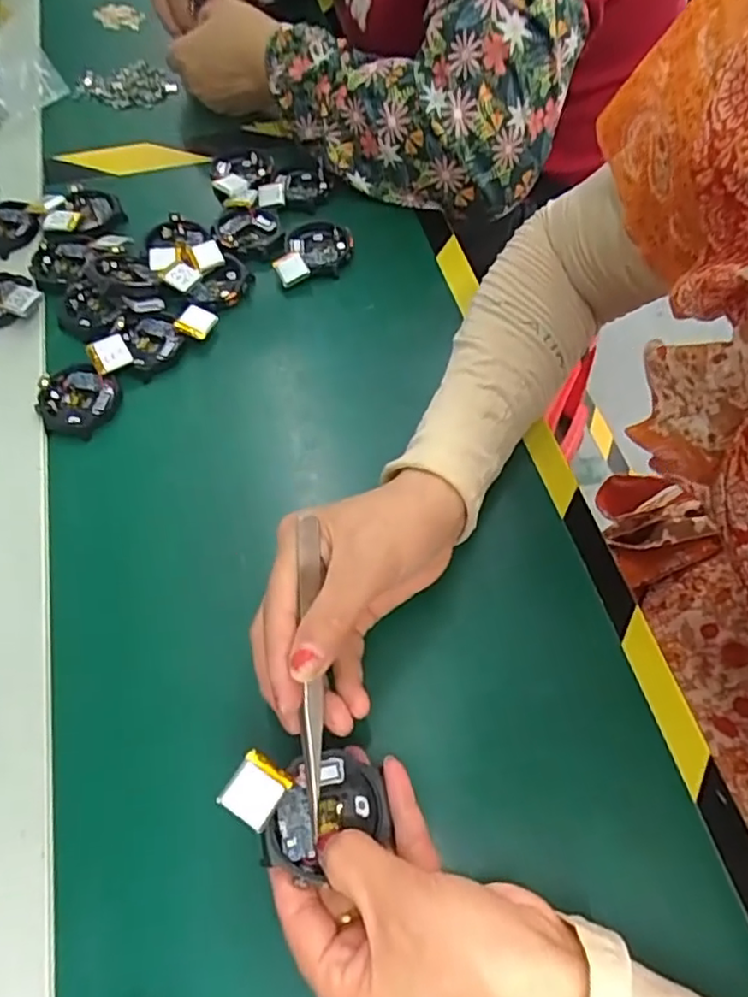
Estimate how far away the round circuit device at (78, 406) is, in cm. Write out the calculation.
Opposite edges: (36, 401), (121, 401)
True size ≈ 5.3 cm
Size in the image = 121 − 36 = 85 px
Focal length ≈ 640 px
Depth = focal length × true size / size in the image = 640 × 5.3 / 85 = 39.9 cm
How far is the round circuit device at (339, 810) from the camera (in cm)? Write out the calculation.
Opposite edges: (216, 801), (388, 801)
True size ≈ 7.1 cm
Size in the image = 388 − 216 = 172 px
Depth = focal length × true size / size in the image = 640 × 7.1 / 172 = 26.4 cm
